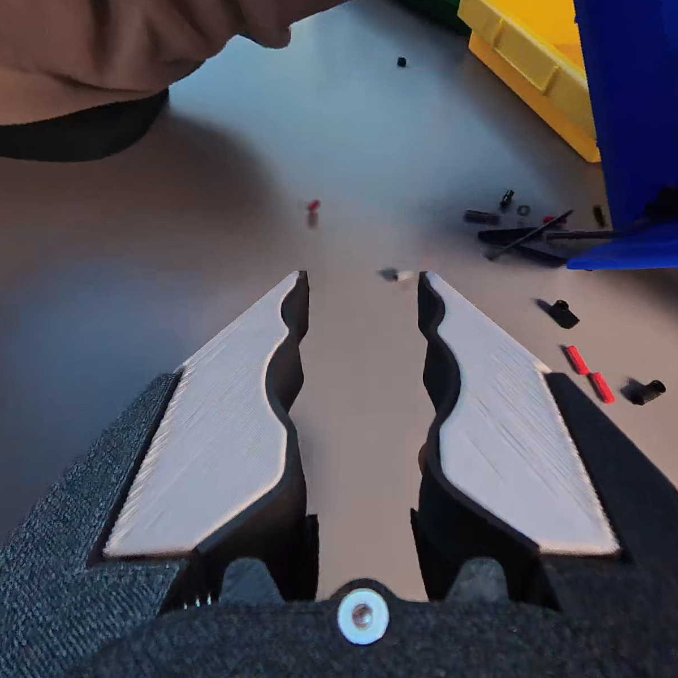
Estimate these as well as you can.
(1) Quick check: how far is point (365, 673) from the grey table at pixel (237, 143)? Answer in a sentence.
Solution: The distance separating point (365, 673) and the grey table at pixel (237, 143) is roughly 11.9 inches.
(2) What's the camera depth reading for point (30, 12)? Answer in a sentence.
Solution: Looking through the camera, point (30, 12) is about 8.7 inches away.
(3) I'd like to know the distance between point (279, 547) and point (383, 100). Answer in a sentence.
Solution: A straight line from point (279, 547) to point (383, 100) would be 14.0 inches long.
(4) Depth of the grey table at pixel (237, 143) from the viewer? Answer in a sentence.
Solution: The grey table at pixel (237, 143) appears at a camera distance of 11.6 inches.
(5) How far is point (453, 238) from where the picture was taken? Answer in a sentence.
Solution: The z-distance from the camera to point (453, 238) is 10.6 inches.
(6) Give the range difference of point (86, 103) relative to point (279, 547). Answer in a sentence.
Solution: From the viewpoint, point (86, 103) is farther than point (279, 547) by approximately 7.5 inches.
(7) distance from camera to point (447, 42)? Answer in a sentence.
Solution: From the viewpoint of this photo, point (447, 42) is 16.9 inches away.
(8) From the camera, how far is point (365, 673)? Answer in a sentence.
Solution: The distance between the camera and point (365, 673) comes out to 1.9 inches.
